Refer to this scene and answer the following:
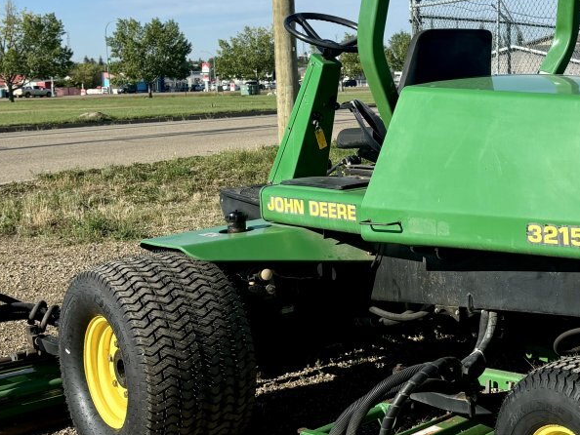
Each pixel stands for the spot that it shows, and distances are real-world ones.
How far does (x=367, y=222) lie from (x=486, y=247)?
1.68 ft

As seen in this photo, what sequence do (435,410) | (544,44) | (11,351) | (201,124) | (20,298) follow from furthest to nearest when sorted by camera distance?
(201,124) > (544,44) > (20,298) > (11,351) > (435,410)

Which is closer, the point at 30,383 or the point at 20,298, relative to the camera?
the point at 30,383

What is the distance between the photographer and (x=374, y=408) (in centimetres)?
381

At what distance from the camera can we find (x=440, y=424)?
12.6ft

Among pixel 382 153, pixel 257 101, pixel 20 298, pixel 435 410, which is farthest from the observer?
pixel 257 101

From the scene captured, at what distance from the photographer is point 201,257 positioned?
4.19 metres

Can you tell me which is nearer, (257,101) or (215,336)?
(215,336)

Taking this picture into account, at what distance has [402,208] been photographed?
11.8 feet

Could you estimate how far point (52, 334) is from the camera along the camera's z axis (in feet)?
19.0

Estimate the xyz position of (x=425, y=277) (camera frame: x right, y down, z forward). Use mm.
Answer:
(511, 227, 3878)

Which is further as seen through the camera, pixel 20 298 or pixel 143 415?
pixel 20 298

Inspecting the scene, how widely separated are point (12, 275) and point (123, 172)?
6400 millimetres

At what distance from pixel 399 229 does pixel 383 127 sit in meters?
0.74

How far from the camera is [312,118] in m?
4.50

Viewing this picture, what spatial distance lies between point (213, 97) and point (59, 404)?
73.2m

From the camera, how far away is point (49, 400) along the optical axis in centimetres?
491

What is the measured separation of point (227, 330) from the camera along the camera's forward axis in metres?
3.97

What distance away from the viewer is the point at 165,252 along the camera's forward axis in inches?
176

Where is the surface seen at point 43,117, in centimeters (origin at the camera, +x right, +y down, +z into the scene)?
(-876, -363, 3858)

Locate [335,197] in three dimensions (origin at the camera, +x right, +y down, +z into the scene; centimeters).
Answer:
(18, -8, 400)

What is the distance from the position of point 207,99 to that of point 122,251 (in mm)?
58023

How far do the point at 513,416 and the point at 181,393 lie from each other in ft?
4.22
